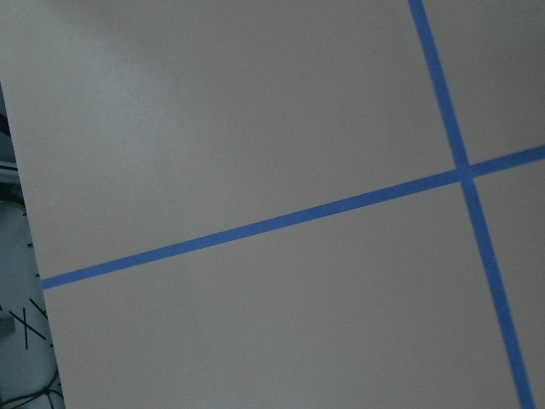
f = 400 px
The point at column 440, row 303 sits 12 in from the camera.
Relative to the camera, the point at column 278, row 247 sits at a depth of 14 in.
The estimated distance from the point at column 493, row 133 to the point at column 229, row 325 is 11 in.
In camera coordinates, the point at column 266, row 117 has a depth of 14 in.
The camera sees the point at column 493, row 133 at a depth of 12 in.
